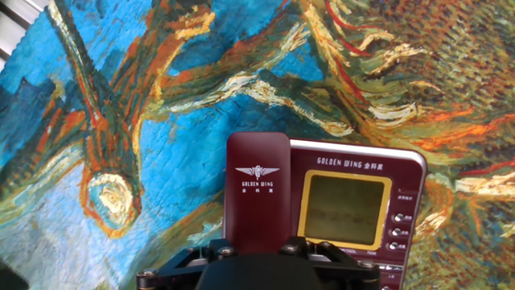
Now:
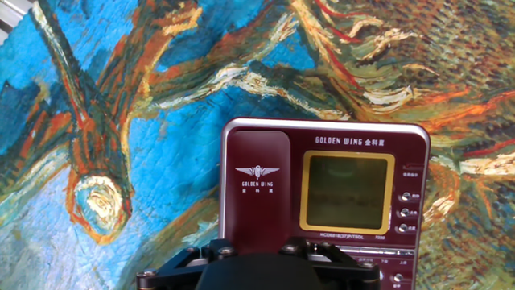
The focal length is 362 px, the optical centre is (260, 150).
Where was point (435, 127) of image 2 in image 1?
[436, 145]
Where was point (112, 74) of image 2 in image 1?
[125, 75]
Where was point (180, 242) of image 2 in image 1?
[186, 240]
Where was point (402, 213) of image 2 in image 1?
[394, 232]
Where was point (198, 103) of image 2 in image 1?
[207, 109]
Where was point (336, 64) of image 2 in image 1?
[344, 76]
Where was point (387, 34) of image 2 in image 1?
[397, 49]
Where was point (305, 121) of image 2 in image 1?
[309, 141]
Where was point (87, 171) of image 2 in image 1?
[100, 169]
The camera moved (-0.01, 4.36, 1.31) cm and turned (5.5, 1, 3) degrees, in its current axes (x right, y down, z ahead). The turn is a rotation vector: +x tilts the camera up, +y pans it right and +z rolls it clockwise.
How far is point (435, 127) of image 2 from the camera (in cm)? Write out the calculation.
Match in image 1: (436, 145)
Lens distortion: small
With the camera's turn undone = (436, 145) rotated by (-5.5, -1, -3) degrees = (429, 171)
Disparity in y = 171 - 127 = 44 px
Pixels from centre = 171 - 150 = 21 px
Depth = (focal length × move down - pixels from centre × move ahead) / disparity = (362 × 4.36 - 21 × 1.31) / 44 = (1578.32 - 27.51) / 44 = 1550.81 / 44 = 35.2 cm
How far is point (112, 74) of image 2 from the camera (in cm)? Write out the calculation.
Match in image 1: (125, 75)
Lens distortion: small
With the camera's turn undone = (125, 75) rotated by (-5.5, -1, -3) degrees = (117, 117)
Disparity in y = 117 - 74 = 43 px
Pixels from centre = 117 - 150 = -33 px
Depth = (focal length × move down - pixels from centre × move ahead) / disparity = (362 × 4.36 - (-33) × 1.31) / 43 = (1578.32 - (-43.23)) / 43 = 1621.55 / 43 = 37.7 cm
